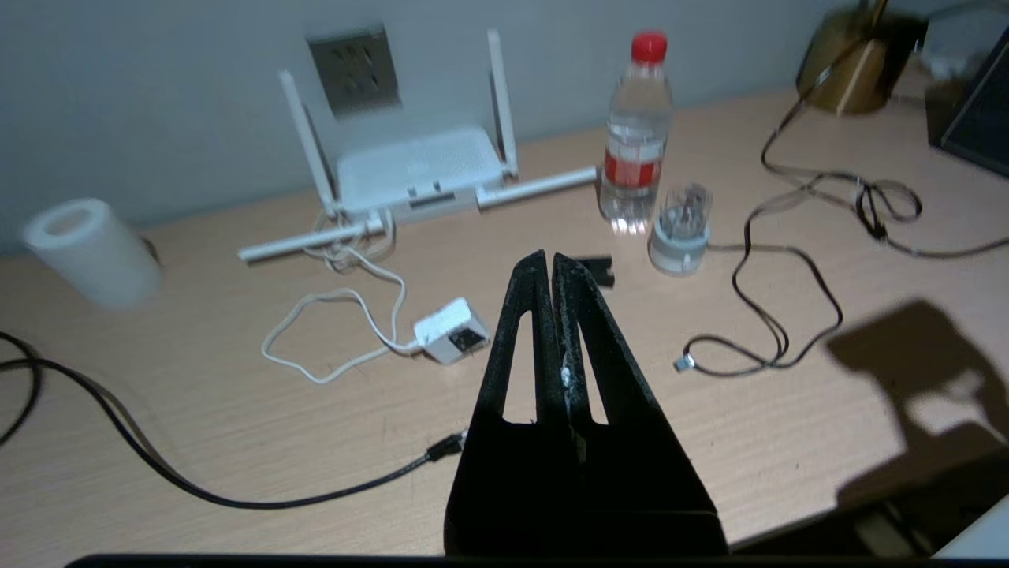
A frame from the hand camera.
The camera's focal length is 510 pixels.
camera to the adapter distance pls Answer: 487 mm, roughly.
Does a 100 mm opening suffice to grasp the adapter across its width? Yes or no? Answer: yes
